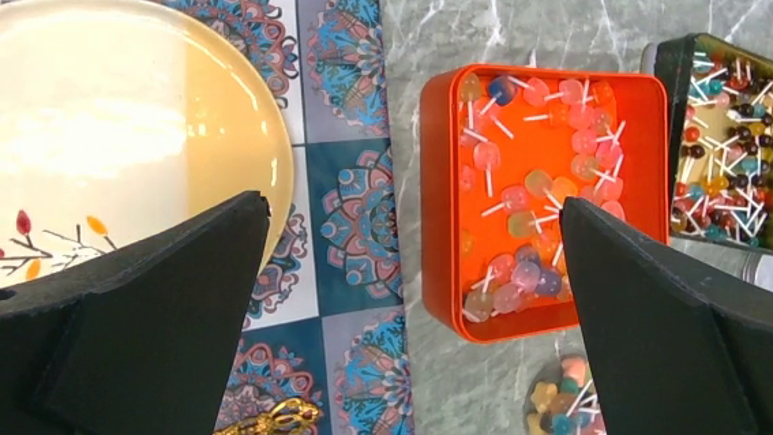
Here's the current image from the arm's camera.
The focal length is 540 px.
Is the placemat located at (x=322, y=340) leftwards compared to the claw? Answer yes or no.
Yes.
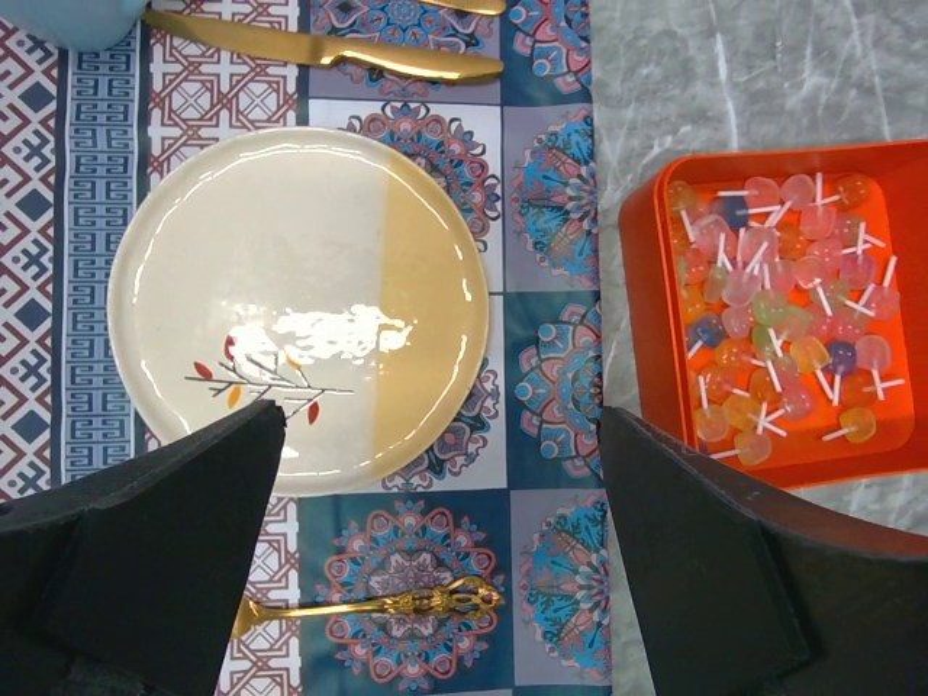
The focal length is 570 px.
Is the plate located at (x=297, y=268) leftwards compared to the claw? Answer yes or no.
Yes.
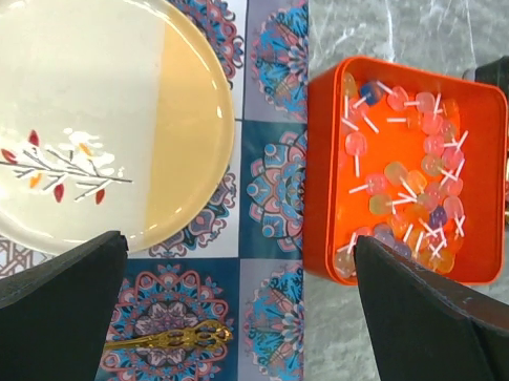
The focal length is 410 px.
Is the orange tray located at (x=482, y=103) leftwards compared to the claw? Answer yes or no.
No.
